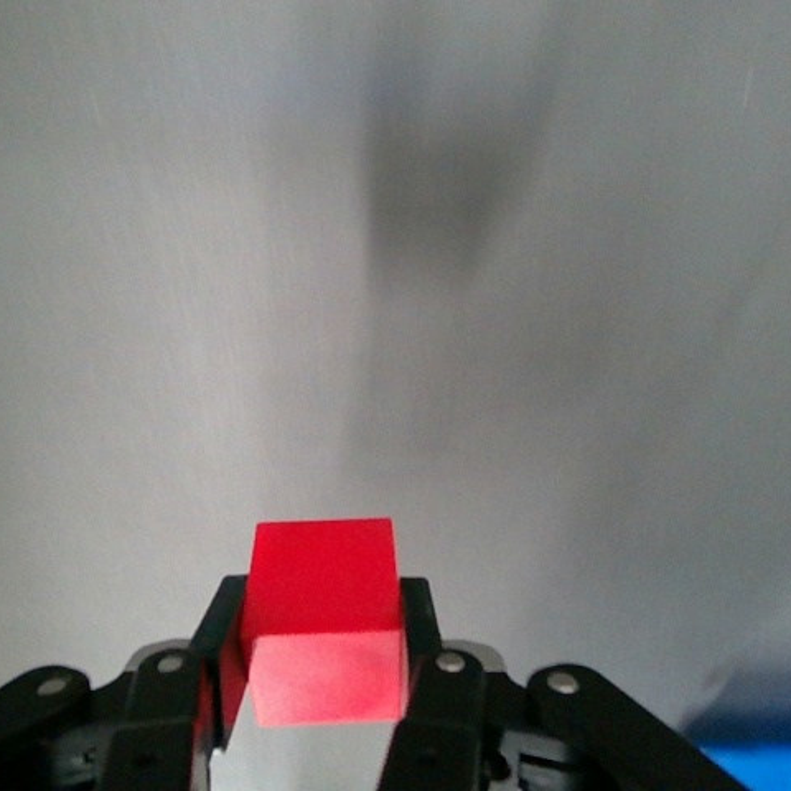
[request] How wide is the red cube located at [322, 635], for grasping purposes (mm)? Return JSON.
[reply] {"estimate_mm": 33}
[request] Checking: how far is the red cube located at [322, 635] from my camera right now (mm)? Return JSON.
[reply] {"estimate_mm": 130}
